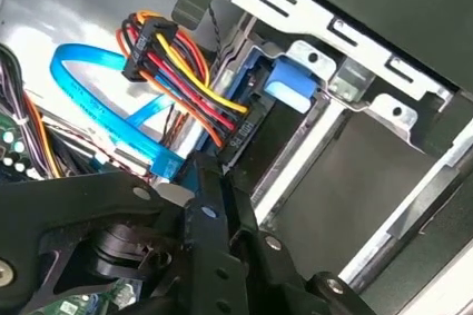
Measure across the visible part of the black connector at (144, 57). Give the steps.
Actual size ≈ 2.5 cm
Edges: (133, 81), (164, 19)
Apparent size = √((164 - 133)² + (81 - 19)²) = 69 px
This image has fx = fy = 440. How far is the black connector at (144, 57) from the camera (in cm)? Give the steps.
Depth = focal length × actual size / apparent size = 440 × 2.5 / 69 = 15.9 cm
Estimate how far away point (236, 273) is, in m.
0.093
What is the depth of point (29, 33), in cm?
30.0
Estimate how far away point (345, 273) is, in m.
0.172
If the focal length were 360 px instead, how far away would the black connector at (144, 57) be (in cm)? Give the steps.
Depth = focal length × actual size / apparent size = 360 × 2.5 / 69 = 13.0 cm
